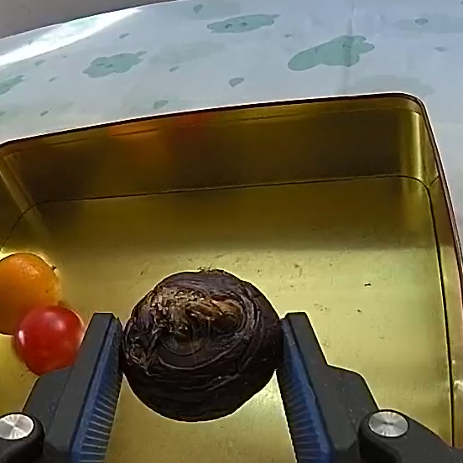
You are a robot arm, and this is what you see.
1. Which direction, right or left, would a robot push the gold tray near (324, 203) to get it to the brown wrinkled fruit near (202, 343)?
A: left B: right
A
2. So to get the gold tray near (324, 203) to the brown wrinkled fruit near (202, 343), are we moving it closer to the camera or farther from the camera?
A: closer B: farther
A
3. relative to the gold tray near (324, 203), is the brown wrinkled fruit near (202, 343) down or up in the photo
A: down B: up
A
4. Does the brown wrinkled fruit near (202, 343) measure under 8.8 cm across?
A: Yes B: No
A
